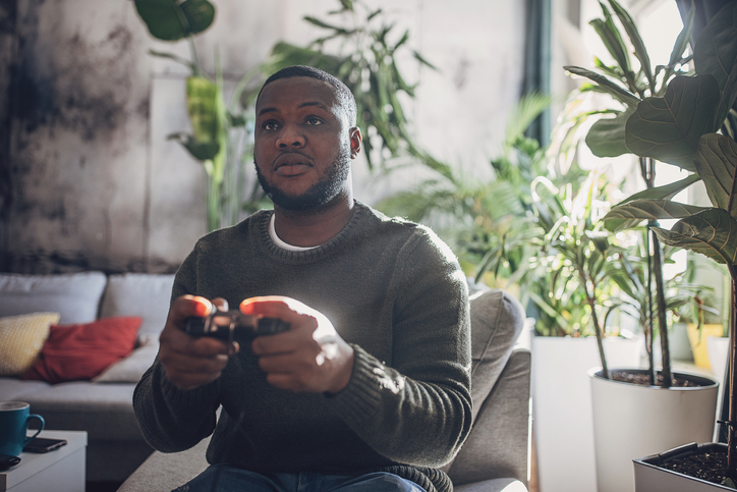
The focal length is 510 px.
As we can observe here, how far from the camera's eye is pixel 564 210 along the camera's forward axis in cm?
142

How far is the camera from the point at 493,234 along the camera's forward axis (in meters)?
2.55

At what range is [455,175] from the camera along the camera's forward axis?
3127mm

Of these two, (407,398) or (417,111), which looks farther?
(417,111)

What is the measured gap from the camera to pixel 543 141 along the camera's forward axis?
3.18m

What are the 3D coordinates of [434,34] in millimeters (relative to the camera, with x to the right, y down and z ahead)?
(428, -1381, 3297)

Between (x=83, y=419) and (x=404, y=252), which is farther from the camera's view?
(x=83, y=419)

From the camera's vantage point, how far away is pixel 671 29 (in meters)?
2.37

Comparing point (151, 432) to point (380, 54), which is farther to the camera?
point (380, 54)

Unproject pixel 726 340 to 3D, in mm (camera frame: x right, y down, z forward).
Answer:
(1199, 317, 1694)

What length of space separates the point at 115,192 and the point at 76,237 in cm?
38

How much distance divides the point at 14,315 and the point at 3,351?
0.34 metres

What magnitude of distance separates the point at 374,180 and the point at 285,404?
8.02 feet

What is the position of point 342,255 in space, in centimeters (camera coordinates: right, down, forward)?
(-5, 2, 101)

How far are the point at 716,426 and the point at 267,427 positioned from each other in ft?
4.28

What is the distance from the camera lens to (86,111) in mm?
3176

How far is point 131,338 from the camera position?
2391 millimetres

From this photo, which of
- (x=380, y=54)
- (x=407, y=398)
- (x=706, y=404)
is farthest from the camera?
(x=380, y=54)

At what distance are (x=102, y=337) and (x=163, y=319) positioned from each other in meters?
0.32

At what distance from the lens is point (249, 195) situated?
325cm

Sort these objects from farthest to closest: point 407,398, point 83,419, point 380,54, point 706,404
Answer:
point 380,54
point 83,419
point 706,404
point 407,398

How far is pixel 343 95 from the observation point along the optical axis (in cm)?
107

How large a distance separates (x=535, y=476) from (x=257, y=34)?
2.93 meters
